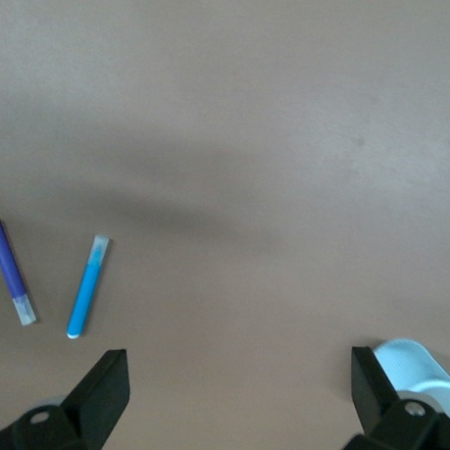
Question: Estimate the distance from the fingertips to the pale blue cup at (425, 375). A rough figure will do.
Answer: Roughly 30 cm.

